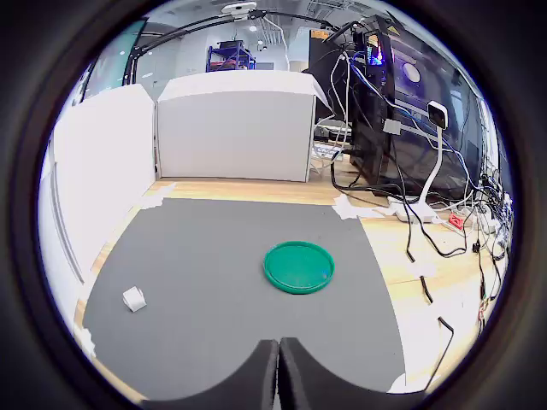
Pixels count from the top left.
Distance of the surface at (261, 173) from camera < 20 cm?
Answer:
no
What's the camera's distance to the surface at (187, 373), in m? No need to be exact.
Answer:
0.15 m
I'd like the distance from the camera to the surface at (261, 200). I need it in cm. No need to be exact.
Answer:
43 cm
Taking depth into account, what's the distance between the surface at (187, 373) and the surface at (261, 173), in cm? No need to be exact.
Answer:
42 cm
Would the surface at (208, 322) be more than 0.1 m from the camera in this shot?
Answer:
yes
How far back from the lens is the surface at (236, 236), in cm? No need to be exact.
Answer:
34 cm
